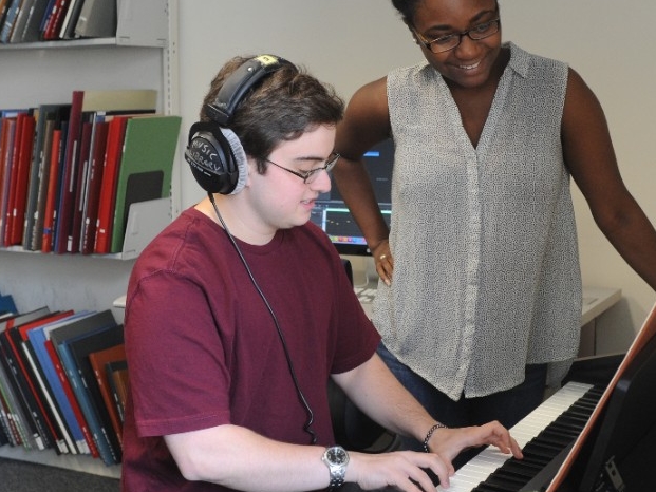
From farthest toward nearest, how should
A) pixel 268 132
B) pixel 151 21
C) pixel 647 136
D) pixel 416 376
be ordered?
pixel 151 21, pixel 647 136, pixel 416 376, pixel 268 132

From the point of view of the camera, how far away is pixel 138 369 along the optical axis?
4.46 feet

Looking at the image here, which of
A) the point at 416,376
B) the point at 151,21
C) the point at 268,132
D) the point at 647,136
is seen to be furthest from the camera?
the point at 151,21

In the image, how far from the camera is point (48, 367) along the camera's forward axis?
10.3 ft

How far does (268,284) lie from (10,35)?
200cm

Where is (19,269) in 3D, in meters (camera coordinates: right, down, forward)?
(-1.04, 0.08, 3.69)

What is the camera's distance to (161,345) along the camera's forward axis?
4.39ft

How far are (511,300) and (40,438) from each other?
2002mm

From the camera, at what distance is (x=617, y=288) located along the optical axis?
2.80 meters

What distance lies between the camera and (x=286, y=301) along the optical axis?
1.51 m

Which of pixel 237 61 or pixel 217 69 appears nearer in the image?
pixel 237 61

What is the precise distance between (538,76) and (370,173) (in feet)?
3.31

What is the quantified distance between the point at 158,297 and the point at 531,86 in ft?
2.47

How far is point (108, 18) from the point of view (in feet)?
10.2

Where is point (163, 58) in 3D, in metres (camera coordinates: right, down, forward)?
(-0.50, -0.57, 3.31)

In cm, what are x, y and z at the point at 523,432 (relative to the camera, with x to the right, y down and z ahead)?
(28, 27, 155)

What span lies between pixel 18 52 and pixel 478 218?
2.30 m

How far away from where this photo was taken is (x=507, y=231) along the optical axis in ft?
5.70

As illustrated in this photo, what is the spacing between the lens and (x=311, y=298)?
1558 mm

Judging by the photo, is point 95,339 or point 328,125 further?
point 95,339

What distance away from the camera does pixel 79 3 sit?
3.05 metres

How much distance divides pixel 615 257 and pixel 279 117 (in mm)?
1614

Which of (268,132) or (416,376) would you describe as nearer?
(268,132)
